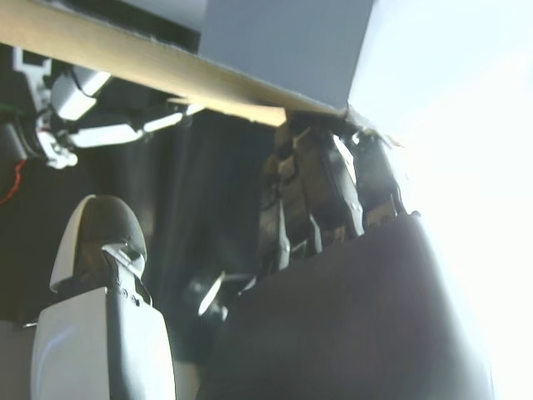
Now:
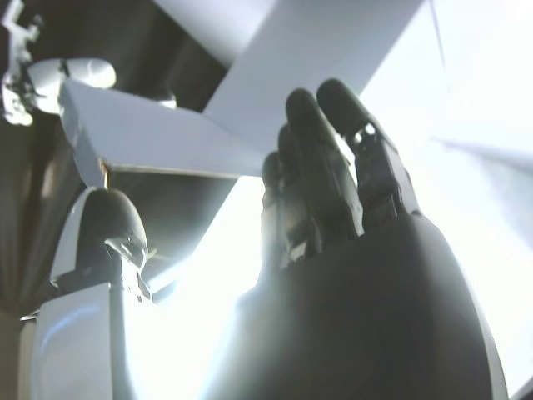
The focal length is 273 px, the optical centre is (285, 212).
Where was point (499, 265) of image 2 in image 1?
out of view
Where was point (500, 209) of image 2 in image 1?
out of view
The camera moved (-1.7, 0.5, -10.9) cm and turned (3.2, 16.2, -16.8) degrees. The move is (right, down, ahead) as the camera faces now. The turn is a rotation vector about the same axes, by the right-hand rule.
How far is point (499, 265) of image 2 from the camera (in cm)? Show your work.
In image 1: out of view, so can't triangulate
Depth ≈ 31.8 cm
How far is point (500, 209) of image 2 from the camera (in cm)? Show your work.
In image 1: out of view, so can't triangulate
Depth ≈ 34.0 cm
